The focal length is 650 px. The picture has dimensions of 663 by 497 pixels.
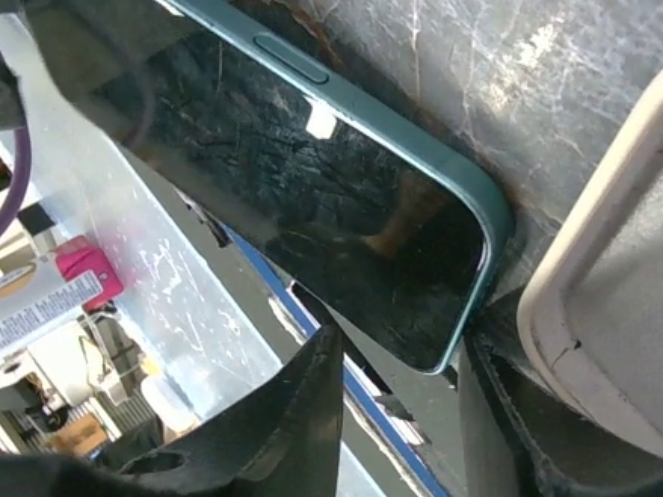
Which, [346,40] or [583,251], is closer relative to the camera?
[583,251]

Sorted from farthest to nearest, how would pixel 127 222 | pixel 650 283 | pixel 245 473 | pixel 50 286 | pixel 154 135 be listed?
pixel 50 286 → pixel 127 222 → pixel 154 135 → pixel 650 283 → pixel 245 473

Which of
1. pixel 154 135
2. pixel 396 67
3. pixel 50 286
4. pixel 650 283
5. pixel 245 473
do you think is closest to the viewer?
pixel 245 473

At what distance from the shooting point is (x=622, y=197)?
0.288ft

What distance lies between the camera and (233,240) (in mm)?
239

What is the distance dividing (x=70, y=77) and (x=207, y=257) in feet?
0.345

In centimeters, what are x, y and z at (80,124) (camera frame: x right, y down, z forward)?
(-12.0, -6.0, 33.5)

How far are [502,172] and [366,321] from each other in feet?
0.194

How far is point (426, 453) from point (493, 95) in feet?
0.474

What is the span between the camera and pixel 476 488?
0.113 m

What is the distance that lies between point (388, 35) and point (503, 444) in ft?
0.236

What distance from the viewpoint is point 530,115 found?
0.097 m

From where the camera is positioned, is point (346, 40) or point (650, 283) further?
point (346, 40)

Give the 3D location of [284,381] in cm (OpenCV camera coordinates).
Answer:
(-0.7, 2.2, 10.9)

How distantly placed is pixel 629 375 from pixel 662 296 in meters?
0.023

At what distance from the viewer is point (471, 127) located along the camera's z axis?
0.110m

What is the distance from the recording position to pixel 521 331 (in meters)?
0.116

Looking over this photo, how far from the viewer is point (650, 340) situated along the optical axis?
10.1cm

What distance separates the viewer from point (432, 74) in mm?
111

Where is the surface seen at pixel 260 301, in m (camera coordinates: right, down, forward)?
(-0.026, 0.020, 0.253)

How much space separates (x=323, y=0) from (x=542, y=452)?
9.1cm

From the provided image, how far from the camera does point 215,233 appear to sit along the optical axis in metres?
0.241

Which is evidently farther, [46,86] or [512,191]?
[46,86]
